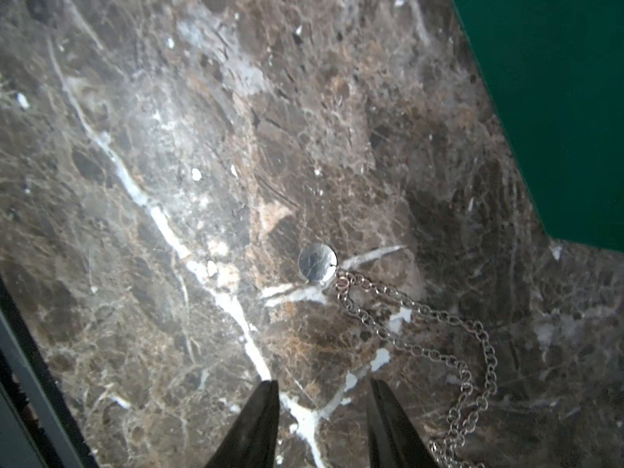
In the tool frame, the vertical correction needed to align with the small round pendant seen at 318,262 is 23 millimetres up.
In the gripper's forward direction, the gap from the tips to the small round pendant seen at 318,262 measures 45 millimetres.
